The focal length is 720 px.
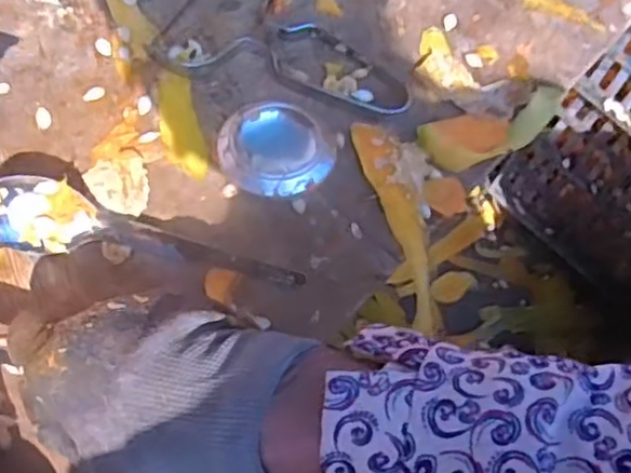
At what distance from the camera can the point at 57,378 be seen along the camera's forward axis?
0.871 feet

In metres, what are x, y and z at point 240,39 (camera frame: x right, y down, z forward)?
(-0.045, -0.111, 0.430)

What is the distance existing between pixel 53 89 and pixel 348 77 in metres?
0.17

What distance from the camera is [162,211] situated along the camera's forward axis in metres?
0.38

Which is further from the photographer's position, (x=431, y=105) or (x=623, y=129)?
(x=623, y=129)

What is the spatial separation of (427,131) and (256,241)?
116 millimetres

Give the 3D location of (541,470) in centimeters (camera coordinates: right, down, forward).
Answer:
(6.9, 7.2, 21.6)

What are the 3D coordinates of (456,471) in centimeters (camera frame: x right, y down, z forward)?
(4.4, 7.5, 22.1)

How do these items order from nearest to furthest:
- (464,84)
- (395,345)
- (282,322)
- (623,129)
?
(395,345)
(282,322)
(464,84)
(623,129)

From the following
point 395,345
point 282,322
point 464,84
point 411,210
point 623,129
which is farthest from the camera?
point 623,129

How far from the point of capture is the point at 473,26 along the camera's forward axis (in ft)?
1.52

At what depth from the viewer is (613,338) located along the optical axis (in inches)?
27.47

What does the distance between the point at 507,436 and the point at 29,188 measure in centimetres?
26.0

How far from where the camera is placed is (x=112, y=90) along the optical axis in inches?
16.31

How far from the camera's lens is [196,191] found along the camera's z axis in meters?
0.39

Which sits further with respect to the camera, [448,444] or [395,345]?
[395,345]

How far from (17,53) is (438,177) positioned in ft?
0.82

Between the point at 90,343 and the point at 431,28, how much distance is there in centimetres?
29.3

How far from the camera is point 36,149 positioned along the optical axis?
39.4 cm

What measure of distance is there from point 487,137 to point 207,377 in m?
0.23

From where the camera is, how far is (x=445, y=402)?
0.752ft

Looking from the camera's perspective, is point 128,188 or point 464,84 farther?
point 464,84

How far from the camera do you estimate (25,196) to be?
0.36m
